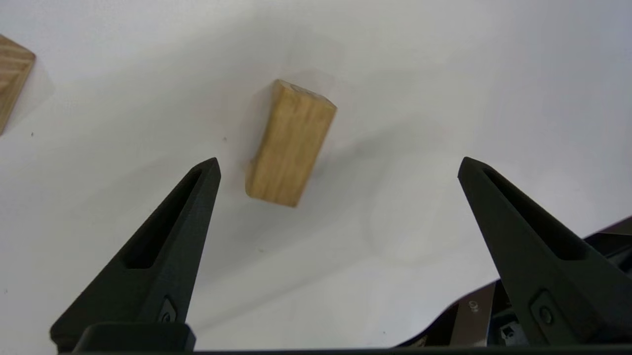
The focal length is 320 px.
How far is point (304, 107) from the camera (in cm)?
15.2
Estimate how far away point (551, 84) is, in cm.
21.6
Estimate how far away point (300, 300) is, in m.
0.251
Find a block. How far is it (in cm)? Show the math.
Position in the image: (291, 143)
Endpoints: (262, 137), (317, 156)
Span in pixels = √((317 - 262)² + (156 - 137)²) = 58 px
Actual span ≈ 2.9 cm
Distance = focal length · actual span / span in pixels = 320 · 2.9 / 58 = 16.0 cm
